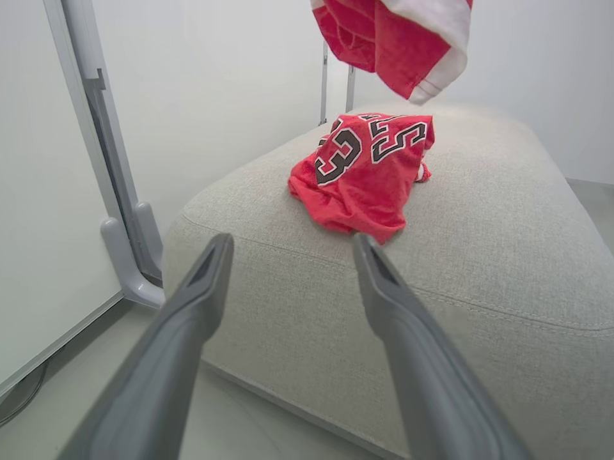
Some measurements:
what depth is the seat at pixel <501, 223> at
(in cm) Answer: Around 33.9 cm.
I'd like the distance from the camera to the point at <23, 106>. (in cm) Answer: Around 42.5 cm.
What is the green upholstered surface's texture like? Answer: The upholstered surface is light grey rather than green, and it looks like woven fabric.
Need depth of the point at <607, 256> from the camera. (in cm) Answer: Around 31.6 cm.
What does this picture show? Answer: Two grey gripper fingers point toward a light grey upholstered surface with a crumpled red garment on it, while another red and white cloth hangs into view from above.
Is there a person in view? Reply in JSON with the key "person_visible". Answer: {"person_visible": false}
Which is further off, the point at <531, 206> or the point at <197, 126>? Answer: The point at <197, 126>.
